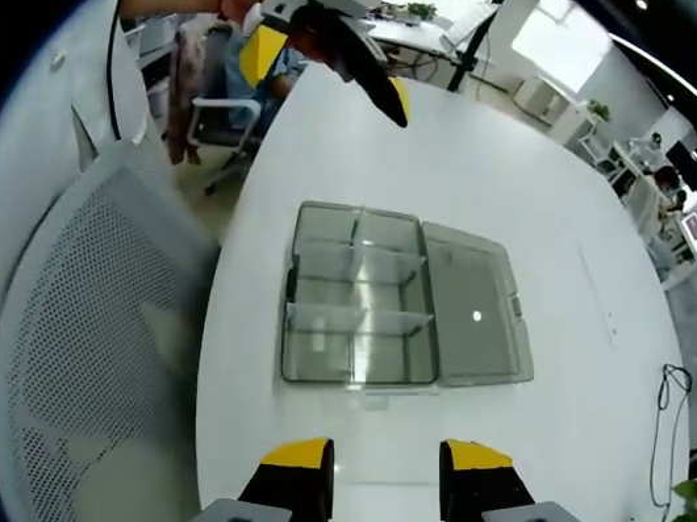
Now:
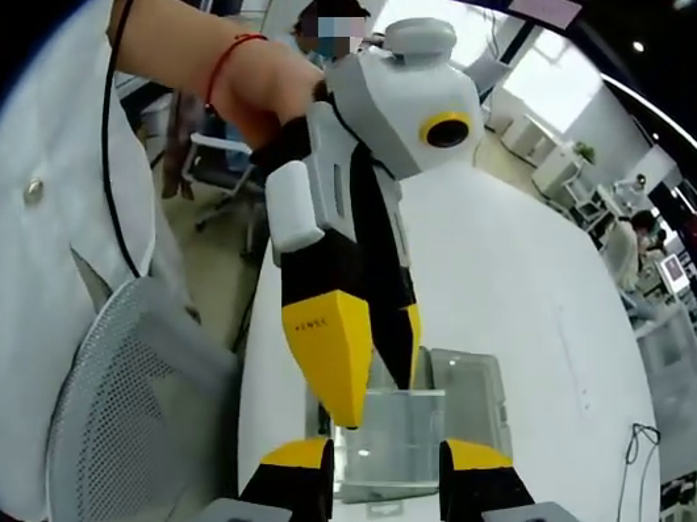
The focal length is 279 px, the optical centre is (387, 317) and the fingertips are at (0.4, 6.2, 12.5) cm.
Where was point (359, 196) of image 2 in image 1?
[325, 30]
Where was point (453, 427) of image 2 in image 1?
[455, 311]
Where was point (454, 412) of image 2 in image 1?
[455, 295]
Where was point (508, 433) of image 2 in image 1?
[524, 330]
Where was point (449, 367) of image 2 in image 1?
[446, 247]
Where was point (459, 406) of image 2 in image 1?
[462, 290]
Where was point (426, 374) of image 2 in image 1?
[419, 247]
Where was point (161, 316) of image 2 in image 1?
[139, 176]
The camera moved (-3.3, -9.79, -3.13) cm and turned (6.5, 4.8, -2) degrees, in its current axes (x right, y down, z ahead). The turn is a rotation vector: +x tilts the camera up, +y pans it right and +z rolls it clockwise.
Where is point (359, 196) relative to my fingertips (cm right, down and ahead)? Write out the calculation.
In image 1: (325, 30)
Lens distortion: too large to triangulate
Depth: about 14.3 cm
Right of the camera: about -1.6 cm
Down from the camera: about -6.7 cm
From the fingertips = (right, down, depth) - fingertips = (-1.6, -6.7, 14.3) - (0.4, 6.2, 12.5) = (-2.0, -12.9, 1.8) cm
If I closed now, would that point be between the fingertips? no
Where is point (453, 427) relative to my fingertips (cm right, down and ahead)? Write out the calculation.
In image 1: (455, 311)
Lens distortion: too large to triangulate
Depth: about 29.0 cm
Right of the camera: about 7.3 cm
Down from the camera: about 12.4 cm
From the fingertips = (right, down, depth) - fingertips = (7.3, 12.4, 29.0) - (0.4, 6.2, 12.5) = (6.9, 6.2, 16.5) cm
If I closed now, would that point be between the fingertips? no
